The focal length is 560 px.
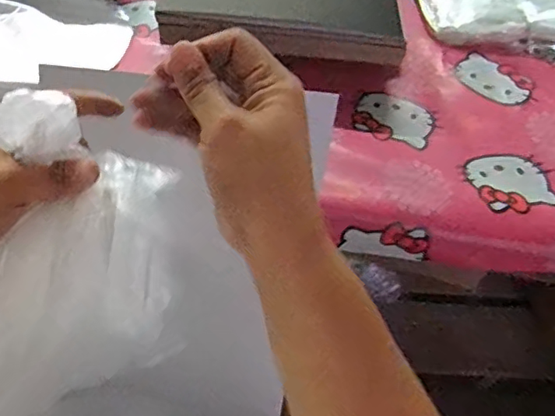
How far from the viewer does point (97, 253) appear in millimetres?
317

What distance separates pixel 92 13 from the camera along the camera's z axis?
63.0cm

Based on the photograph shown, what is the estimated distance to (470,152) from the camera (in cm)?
58.9

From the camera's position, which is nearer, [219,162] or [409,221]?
[219,162]

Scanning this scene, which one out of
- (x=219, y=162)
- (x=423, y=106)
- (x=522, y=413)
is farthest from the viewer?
(x=522, y=413)

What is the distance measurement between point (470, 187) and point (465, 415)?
0.71 metres

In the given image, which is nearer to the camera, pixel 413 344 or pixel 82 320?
pixel 82 320

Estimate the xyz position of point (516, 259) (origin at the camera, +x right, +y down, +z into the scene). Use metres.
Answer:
(0.208, 0.045, 0.542)

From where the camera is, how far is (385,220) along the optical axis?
1.716 feet

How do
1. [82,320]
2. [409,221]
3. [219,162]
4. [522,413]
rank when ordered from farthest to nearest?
1. [522,413]
2. [409,221]
3. [82,320]
4. [219,162]

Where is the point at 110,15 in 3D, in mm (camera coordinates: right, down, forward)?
(-197, -226, 631)

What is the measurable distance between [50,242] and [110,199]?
44mm

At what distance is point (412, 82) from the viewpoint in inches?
25.48

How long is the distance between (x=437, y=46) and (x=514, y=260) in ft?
0.89

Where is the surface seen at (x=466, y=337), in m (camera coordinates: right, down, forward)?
(0.350, 0.244, 1.144)

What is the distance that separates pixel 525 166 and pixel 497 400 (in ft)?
2.19

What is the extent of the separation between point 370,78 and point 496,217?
20.6 centimetres

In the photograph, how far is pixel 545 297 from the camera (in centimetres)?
111.2

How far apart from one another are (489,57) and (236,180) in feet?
1.61

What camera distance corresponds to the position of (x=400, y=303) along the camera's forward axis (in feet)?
3.71

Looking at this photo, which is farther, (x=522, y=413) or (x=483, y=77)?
(x=522, y=413)

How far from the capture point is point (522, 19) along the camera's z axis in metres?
0.69

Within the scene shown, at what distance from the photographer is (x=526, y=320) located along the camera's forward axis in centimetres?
111.2
